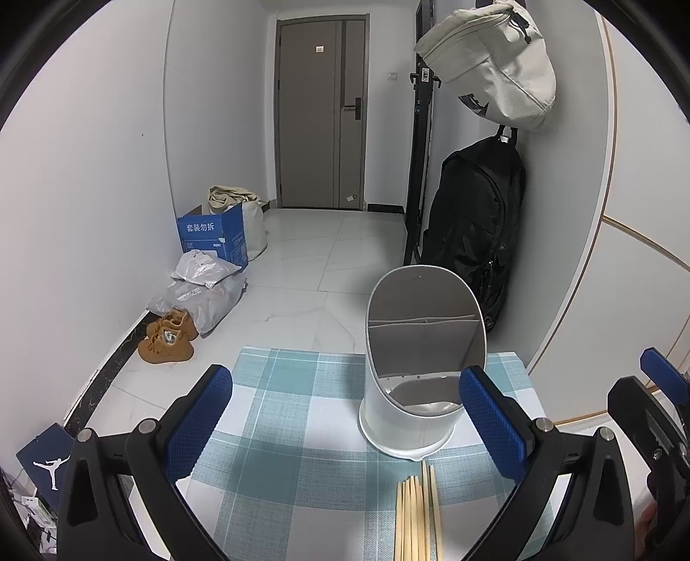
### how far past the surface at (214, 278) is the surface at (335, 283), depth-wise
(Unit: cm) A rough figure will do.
27

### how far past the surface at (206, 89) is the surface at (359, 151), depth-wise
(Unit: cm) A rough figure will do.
110

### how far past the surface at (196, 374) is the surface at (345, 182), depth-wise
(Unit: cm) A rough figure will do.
155

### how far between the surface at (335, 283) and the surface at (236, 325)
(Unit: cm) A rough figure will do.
54

